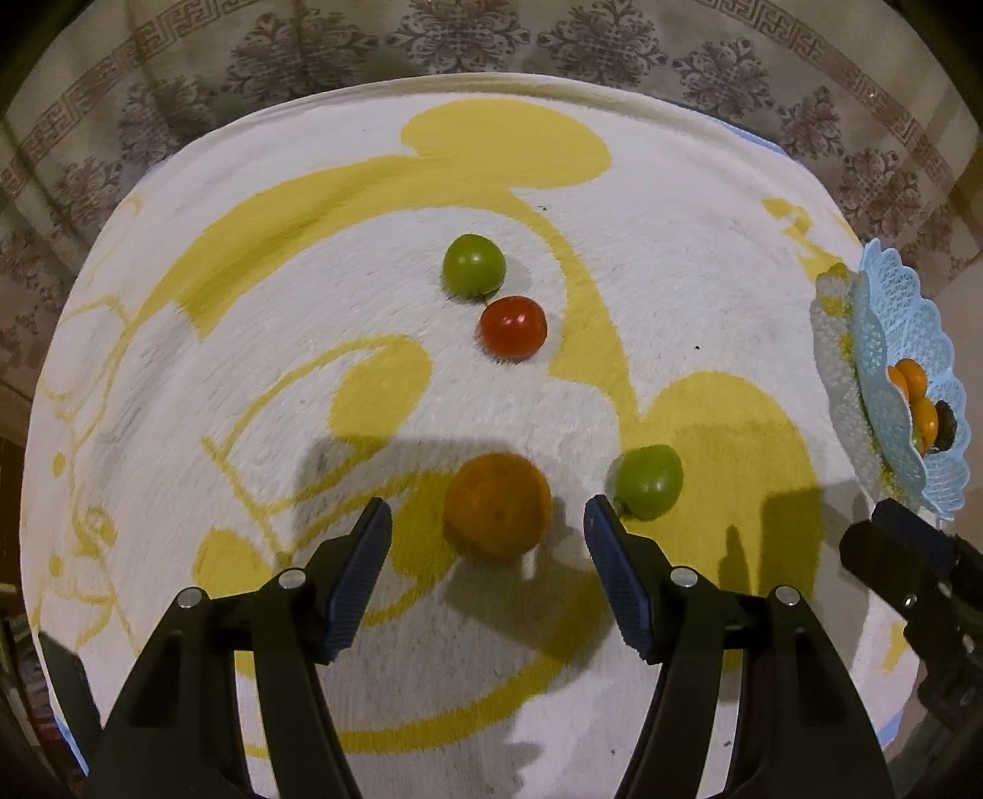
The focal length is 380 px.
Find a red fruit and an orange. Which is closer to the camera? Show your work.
Red fruit: at (513, 322), depth ≈ 15.3 cm
Orange: at (496, 503), depth ≈ 12.2 cm
Comparison: 12.2 < 15.3
Closer: orange
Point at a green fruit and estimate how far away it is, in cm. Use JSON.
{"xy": [650, 472], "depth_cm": 13.5}
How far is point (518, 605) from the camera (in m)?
0.14
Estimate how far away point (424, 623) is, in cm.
13.4
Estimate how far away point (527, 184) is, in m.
0.20
